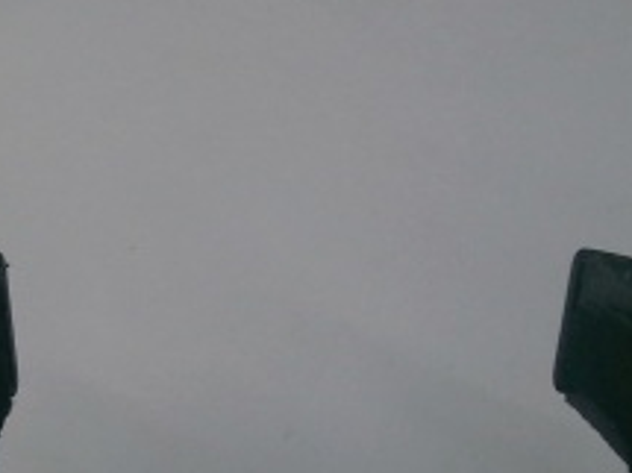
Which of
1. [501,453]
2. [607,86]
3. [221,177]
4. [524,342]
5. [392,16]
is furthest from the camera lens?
[392,16]

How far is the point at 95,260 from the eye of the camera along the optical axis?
19.6 centimetres

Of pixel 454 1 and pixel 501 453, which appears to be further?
pixel 454 1

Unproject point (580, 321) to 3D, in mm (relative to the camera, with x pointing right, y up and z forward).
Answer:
(37, -12, 96)

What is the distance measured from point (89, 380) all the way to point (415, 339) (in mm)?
88

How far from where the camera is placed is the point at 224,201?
221 millimetres

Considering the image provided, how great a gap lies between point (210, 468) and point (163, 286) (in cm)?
6.2

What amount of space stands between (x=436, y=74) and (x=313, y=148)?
7.9 cm

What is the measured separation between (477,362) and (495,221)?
2.32 inches

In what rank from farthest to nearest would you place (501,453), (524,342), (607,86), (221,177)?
1. (607,86)
2. (221,177)
3. (524,342)
4. (501,453)

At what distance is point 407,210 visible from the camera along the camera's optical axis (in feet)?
0.720

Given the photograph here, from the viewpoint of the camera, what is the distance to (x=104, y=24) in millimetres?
330

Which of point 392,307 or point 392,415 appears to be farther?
point 392,307

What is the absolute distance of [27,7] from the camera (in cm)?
34.8

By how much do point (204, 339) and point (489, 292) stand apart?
0.083 metres

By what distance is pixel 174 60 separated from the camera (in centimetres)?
29.9

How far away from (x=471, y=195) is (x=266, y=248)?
74 millimetres

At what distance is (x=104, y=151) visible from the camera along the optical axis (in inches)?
9.50

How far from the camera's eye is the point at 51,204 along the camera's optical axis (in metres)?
0.216

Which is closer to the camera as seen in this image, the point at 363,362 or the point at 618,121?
the point at 363,362

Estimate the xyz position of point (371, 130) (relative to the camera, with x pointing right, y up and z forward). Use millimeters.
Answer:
(21, 41, 255)

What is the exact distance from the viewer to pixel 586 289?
9.5 centimetres

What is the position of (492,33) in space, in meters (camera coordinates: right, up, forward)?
(0.084, 0.098, 0.321)
